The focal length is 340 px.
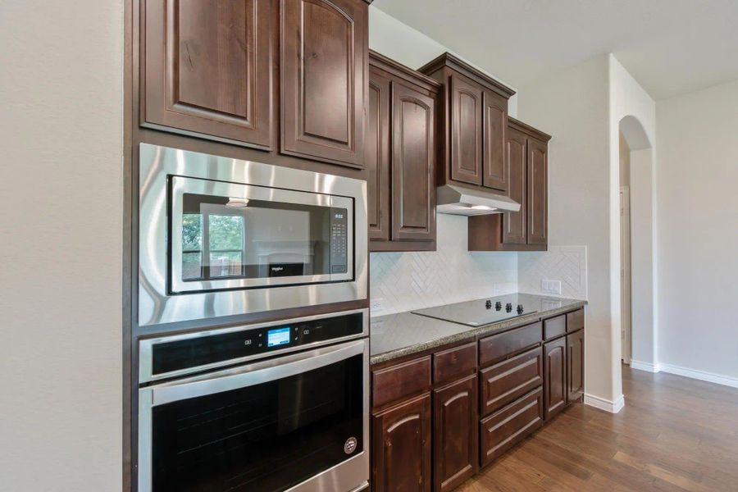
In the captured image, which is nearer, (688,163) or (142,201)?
(142,201)

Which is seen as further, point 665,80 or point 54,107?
point 665,80

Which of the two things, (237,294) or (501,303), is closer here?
(237,294)

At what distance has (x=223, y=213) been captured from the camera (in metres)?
1.06

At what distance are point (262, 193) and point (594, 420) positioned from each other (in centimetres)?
321

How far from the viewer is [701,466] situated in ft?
7.36

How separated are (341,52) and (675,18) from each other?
2.78 m

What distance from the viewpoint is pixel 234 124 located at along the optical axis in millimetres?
1107

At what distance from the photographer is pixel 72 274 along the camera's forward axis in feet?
2.46

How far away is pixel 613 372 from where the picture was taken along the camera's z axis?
2.99 meters

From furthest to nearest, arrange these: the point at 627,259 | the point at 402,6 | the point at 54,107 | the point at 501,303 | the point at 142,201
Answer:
1. the point at 627,259
2. the point at 501,303
3. the point at 402,6
4. the point at 142,201
5. the point at 54,107

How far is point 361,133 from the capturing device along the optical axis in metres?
1.48

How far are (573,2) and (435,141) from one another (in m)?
1.38

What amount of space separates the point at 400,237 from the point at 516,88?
2.66 meters

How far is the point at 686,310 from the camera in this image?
3.78m

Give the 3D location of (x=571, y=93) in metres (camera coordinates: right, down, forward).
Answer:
(1.90, -1.43, 3.22)

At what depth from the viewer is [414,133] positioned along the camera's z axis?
212 centimetres

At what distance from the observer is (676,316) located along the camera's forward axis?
385 cm

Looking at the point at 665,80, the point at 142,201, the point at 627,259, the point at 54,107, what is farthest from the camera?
the point at 627,259

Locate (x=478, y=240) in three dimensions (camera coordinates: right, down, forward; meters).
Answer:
(0.95, -0.05, 2.99)

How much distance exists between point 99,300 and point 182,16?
32.7 inches

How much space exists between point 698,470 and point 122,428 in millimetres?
3192

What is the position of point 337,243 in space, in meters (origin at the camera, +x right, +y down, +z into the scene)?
(-0.12, -0.01, 1.34)
